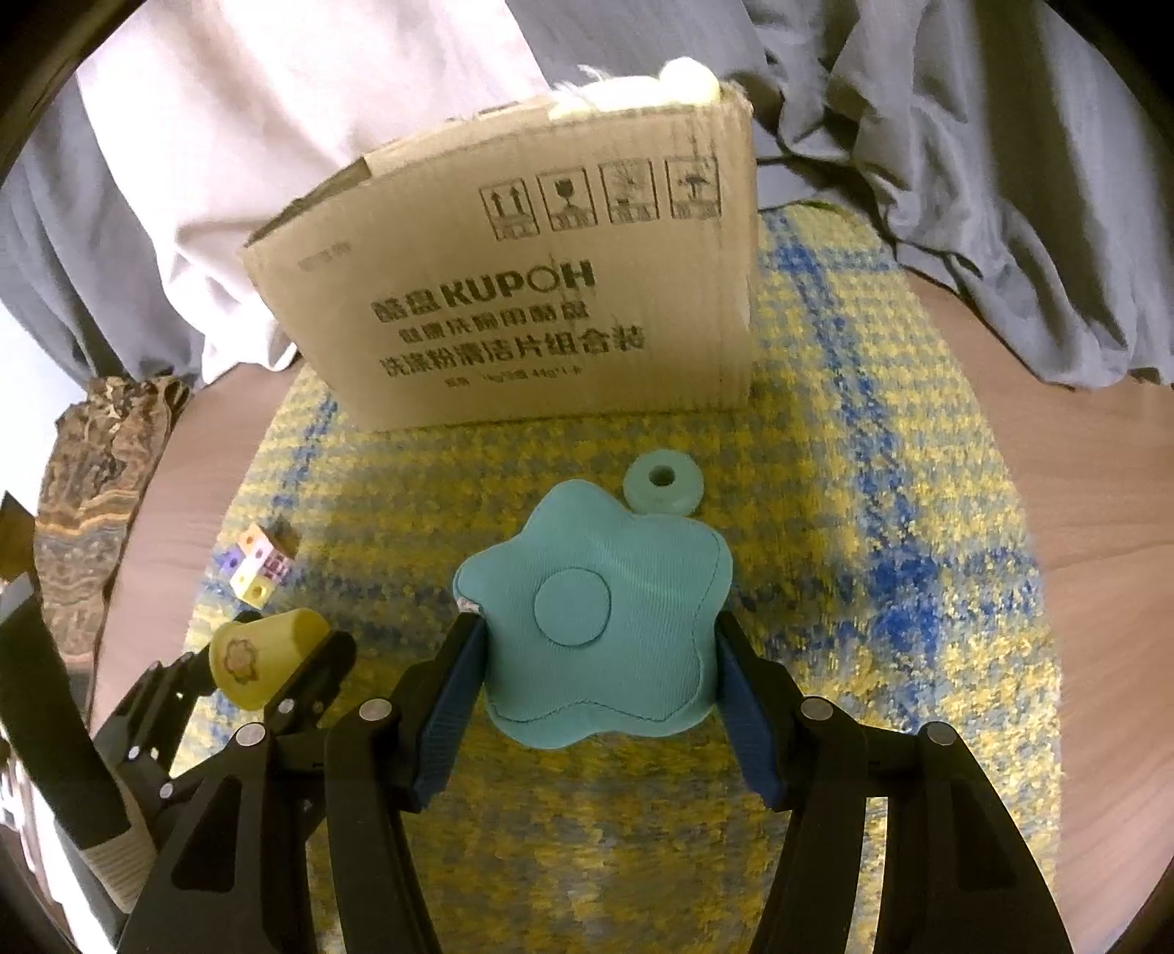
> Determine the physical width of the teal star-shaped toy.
62 millimetres.
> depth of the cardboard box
153 millimetres.
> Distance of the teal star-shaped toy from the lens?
111 millimetres.
